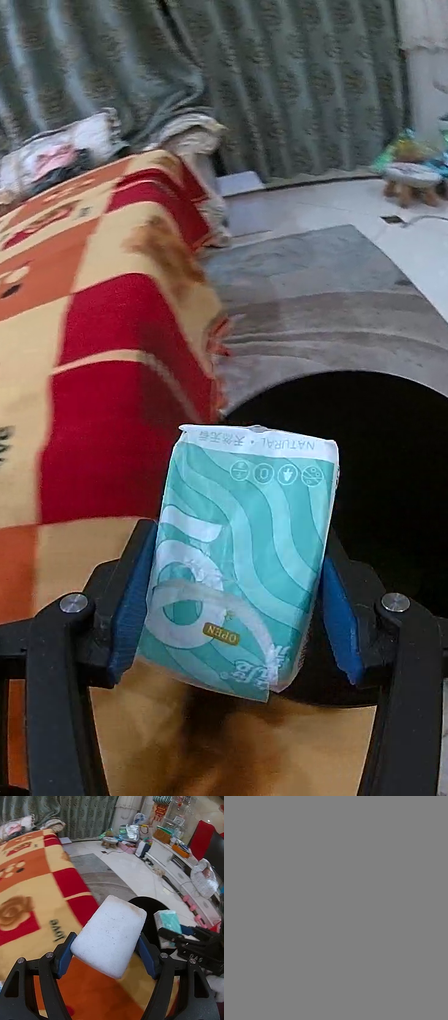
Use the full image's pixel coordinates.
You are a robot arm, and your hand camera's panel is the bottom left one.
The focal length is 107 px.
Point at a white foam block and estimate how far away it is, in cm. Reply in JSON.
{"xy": [109, 937], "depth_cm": 9.7}
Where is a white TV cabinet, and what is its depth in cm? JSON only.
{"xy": [177, 868], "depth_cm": 117.6}
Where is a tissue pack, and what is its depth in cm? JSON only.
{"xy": [168, 923], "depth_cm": 17.0}
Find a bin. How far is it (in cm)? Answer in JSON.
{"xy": [149, 908], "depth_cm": 34.0}
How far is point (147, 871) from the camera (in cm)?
140.8
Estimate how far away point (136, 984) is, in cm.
15.9
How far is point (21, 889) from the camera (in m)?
0.230
